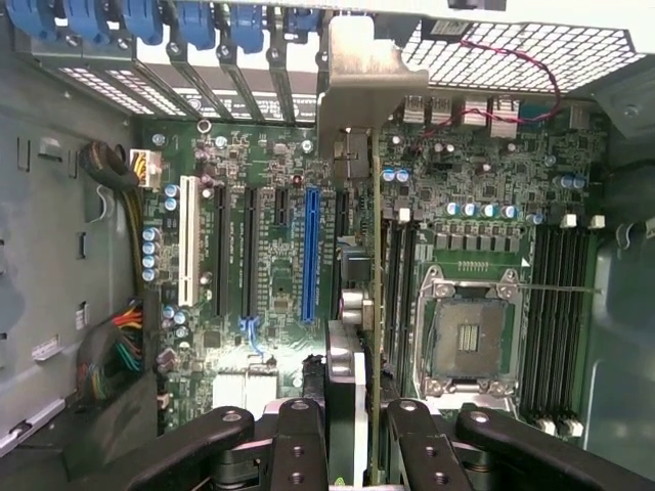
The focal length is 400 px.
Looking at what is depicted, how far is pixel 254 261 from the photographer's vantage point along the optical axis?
279 millimetres

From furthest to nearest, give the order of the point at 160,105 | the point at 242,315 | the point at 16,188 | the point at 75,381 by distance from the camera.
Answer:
the point at 242,315
the point at 160,105
the point at 75,381
the point at 16,188

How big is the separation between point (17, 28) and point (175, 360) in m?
0.21

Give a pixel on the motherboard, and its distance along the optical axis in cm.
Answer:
(256,175), 27.5 cm

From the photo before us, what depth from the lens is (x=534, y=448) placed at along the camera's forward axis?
0.09 m

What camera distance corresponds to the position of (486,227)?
11.15 inches

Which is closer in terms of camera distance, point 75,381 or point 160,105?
point 75,381

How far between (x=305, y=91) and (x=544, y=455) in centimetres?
18.1

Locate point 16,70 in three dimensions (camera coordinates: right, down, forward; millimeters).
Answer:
(-127, -74, 163)

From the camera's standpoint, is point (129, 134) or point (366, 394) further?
point (129, 134)

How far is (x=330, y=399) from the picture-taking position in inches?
4.61

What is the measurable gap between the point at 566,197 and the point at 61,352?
0.33 metres

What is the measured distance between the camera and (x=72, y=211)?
20.8 centimetres

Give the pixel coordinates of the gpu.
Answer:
[361,307]

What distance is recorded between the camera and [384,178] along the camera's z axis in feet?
0.89

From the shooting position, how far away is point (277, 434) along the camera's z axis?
0.298 ft

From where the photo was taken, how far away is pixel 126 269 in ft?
0.88

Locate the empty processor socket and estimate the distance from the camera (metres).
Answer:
[469, 339], 0.289 metres

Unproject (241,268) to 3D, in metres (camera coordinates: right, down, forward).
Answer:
(-0.059, 0.013, 0.279)

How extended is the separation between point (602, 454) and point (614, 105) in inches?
9.12
